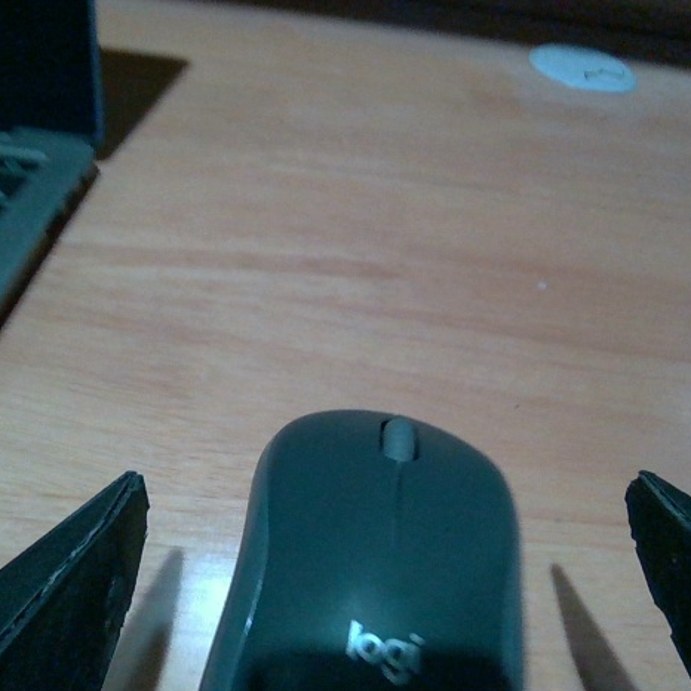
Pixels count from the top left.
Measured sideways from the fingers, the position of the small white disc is 16.1 cm right.
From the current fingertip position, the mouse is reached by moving 0.1 cm left, 0.9 cm down and 1.0 cm back.
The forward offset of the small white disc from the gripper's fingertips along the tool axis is 37.4 cm.
